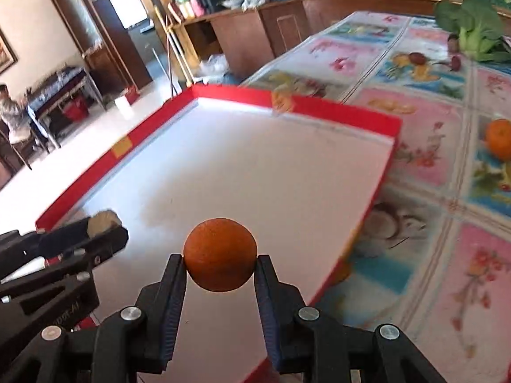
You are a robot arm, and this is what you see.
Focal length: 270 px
**Question:** What gripper opening do I need for the brown round fruit at (219, 248)? (in centimetres)
**Answer:** 3.1 cm.

**Question:** The brown round fruit at (219, 248) is how far from the camera? (in centimetres)
**Answer:** 10.9 cm.

